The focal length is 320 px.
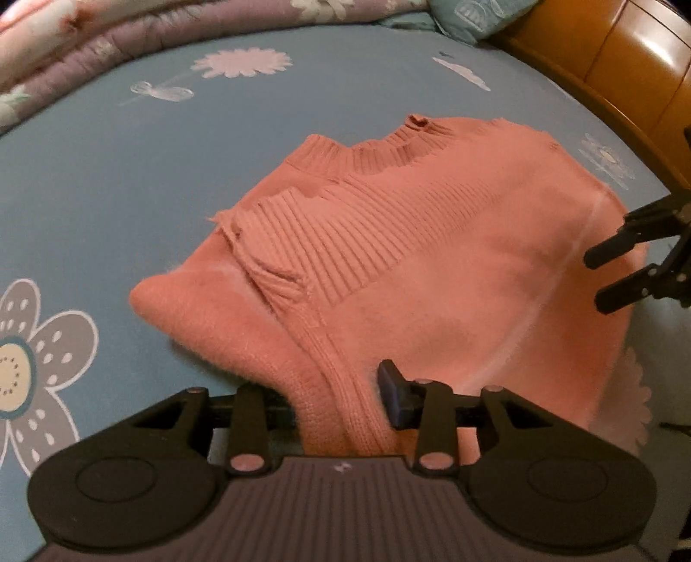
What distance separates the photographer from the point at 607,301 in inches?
6.12

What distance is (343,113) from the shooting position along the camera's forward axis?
311 millimetres

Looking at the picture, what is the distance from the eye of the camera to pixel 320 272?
175 millimetres

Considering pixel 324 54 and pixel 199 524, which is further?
pixel 324 54

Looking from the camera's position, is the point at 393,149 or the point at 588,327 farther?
the point at 393,149

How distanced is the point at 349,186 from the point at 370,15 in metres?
0.695

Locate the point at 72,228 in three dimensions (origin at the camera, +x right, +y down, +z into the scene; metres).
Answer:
(-0.221, -0.053, 0.191)

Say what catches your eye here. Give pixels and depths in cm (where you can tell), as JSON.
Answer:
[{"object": "folded floral quilt", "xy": [87, 52]}, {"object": "pale pillow", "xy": [465, 17]}, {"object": "blue flowered bedsheet", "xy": [108, 194], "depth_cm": 21.3}, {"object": "wooden headboard", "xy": [627, 65]}]

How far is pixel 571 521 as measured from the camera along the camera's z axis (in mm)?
36

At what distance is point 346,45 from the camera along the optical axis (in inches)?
18.15

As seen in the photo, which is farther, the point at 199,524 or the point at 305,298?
the point at 305,298

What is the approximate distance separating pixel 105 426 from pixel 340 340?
0.143 m

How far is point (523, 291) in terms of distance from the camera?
0.655ft

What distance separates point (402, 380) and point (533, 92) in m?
0.768

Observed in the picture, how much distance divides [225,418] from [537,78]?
1.037m

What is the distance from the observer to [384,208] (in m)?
0.211

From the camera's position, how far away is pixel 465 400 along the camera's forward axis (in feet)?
0.317

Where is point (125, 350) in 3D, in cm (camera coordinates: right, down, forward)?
(-12.8, 3.4, 15.8)
